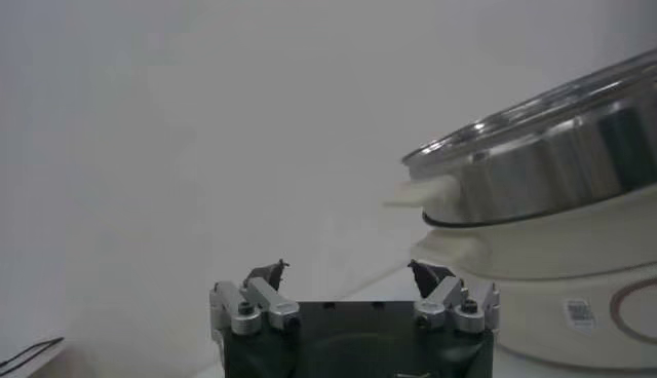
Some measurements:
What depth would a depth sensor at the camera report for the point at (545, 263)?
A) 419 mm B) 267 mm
B)

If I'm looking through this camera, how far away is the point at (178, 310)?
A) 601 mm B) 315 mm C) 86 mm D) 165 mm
A)

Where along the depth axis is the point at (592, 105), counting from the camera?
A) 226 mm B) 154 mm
A)

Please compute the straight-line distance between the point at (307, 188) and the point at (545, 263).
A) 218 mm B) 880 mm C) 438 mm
C)

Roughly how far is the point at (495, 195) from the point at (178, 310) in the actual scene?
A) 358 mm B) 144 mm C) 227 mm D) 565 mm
D)

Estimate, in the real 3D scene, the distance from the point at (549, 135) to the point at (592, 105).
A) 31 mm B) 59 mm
A)

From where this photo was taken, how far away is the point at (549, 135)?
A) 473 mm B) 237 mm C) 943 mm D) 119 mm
B)

